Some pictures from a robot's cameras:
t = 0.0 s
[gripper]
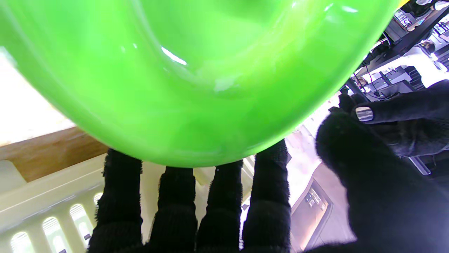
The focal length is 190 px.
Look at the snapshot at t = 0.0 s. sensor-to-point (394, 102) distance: 7.5 in
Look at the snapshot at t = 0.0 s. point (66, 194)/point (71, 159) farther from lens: Point (71, 159)
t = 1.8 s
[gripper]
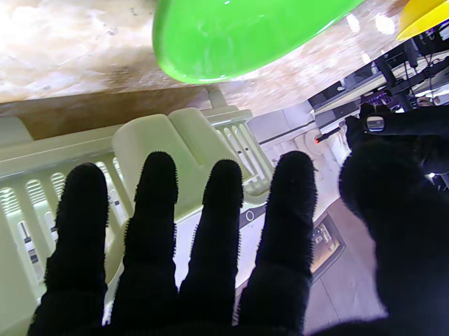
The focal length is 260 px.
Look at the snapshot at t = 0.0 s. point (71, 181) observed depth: 6.9 in
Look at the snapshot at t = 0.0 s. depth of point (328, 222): 31.8 in
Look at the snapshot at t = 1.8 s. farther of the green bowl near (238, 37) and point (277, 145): Point (277, 145)
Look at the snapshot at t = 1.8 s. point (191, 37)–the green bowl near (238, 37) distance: 1.8 in
